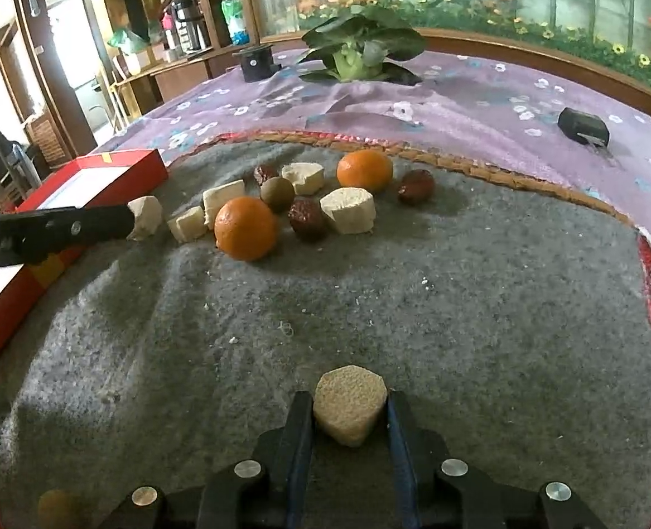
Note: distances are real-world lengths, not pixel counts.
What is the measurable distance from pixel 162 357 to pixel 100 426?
0.049 metres

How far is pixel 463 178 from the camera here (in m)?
0.216

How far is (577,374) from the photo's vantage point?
11.3 centimetres

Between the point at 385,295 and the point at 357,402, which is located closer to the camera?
the point at 357,402

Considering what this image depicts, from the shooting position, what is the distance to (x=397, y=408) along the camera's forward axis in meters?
0.098

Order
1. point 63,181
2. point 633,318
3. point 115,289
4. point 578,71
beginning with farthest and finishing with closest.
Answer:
point 578,71
point 63,181
point 115,289
point 633,318

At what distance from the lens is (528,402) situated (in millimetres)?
110

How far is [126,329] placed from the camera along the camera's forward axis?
16.8cm

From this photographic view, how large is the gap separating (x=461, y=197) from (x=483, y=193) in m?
0.016

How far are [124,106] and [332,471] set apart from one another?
2498mm

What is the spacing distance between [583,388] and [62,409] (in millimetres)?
259

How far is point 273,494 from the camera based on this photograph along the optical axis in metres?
0.064

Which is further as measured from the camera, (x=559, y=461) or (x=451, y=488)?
(x=559, y=461)

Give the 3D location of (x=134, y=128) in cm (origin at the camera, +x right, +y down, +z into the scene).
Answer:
(-32.0, -24.1, 48.5)

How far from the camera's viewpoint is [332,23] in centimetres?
35.5

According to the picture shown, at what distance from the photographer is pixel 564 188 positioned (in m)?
0.191

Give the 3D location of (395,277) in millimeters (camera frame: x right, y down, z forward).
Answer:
(34, 6, 167)
